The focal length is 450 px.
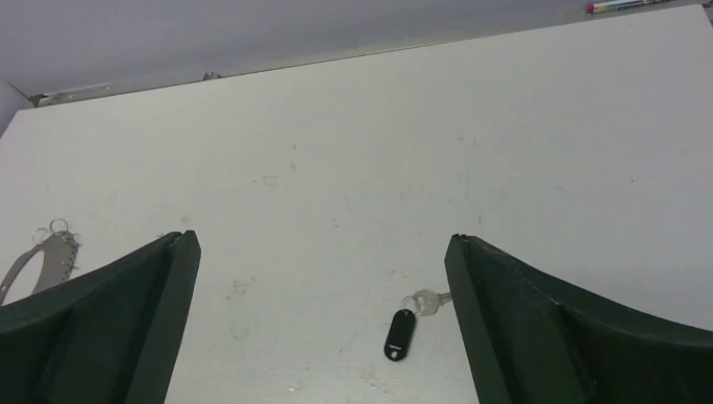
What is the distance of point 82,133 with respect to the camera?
0.74 m

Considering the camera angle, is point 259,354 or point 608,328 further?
point 259,354

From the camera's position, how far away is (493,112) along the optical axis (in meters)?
0.54

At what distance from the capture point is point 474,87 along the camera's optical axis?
0.56 meters

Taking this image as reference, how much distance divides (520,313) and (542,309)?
10 millimetres

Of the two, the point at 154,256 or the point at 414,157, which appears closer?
the point at 154,256

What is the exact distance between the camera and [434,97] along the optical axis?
1.879 ft

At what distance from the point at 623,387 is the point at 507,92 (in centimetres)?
52.7

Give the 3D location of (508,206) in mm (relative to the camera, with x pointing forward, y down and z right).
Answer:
(468, 4, 153)

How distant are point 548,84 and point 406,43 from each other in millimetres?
218

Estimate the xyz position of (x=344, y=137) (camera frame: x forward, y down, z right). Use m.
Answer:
(0.578, -0.083, -0.016)

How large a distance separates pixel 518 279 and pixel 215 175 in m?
0.55

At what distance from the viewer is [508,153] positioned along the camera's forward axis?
0.50 m

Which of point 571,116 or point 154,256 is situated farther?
point 571,116

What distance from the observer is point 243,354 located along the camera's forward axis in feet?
1.50

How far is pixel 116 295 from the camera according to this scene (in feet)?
0.30

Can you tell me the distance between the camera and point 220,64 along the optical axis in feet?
2.46

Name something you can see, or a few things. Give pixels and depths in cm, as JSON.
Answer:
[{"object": "pen", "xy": [645, 0], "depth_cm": 57.3}, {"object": "black tag", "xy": [398, 333], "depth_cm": 42.4}]
